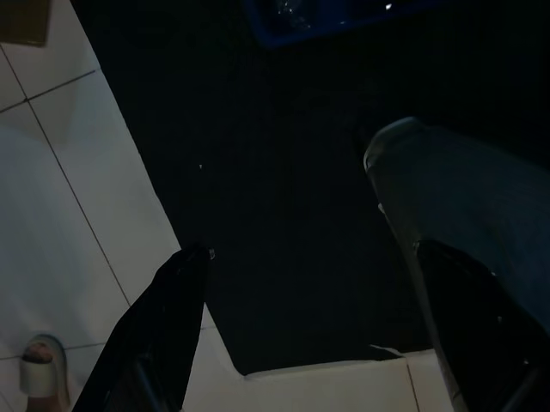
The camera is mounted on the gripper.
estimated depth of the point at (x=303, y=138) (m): 0.595
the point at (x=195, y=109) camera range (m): 0.623
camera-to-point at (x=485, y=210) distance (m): 0.112
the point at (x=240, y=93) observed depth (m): 0.601
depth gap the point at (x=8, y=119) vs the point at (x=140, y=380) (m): 0.654
